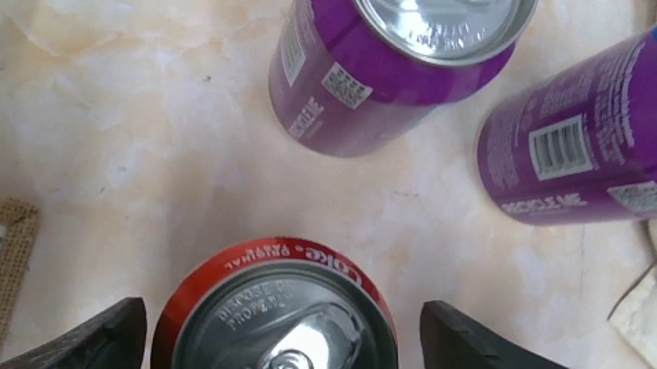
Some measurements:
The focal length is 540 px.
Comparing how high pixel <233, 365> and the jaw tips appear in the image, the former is lower.
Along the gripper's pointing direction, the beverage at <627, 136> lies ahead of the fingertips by 4.8cm.
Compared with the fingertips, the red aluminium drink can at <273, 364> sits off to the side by 0.2cm left.
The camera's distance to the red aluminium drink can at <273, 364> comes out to 12.6cm.
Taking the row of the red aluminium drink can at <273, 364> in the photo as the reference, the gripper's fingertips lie above it.
